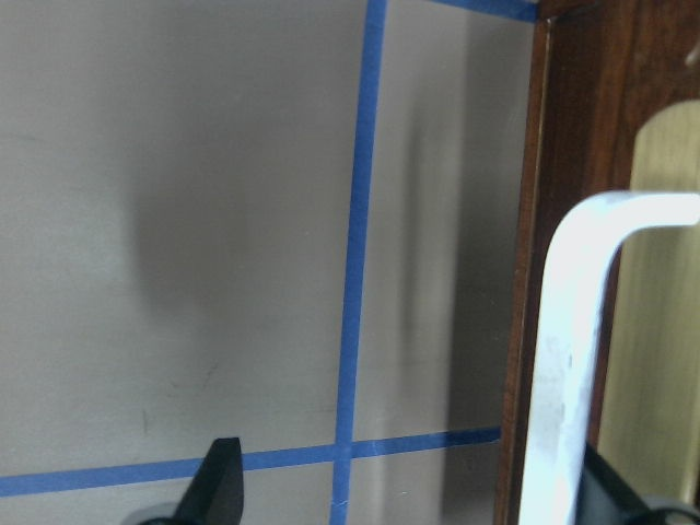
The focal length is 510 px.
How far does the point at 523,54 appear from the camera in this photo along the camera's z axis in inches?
10.89

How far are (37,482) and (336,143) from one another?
0.222 metres

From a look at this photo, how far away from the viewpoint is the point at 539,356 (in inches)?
5.91

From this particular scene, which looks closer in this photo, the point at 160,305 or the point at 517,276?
the point at 160,305

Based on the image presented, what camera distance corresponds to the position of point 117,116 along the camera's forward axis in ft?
0.737

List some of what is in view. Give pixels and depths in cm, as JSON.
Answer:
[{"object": "unpinched handle", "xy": [570, 361], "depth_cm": 13.8}]

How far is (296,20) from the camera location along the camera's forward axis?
0.238 meters

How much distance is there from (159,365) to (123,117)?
0.392 ft

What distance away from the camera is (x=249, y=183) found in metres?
0.248

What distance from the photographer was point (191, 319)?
0.255 metres

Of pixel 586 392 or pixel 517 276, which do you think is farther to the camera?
pixel 517 276

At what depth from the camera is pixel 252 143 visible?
24.4 centimetres

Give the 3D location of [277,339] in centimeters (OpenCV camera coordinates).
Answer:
(-4.3, 4.1, 27.0)

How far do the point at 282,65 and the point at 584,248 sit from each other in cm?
16.5

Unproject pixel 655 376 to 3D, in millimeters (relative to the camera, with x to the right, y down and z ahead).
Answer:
(101, 39, 174)

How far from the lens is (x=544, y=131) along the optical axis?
26.8cm

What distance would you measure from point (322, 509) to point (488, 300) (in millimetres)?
158

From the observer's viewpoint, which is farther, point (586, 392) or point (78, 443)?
point (78, 443)
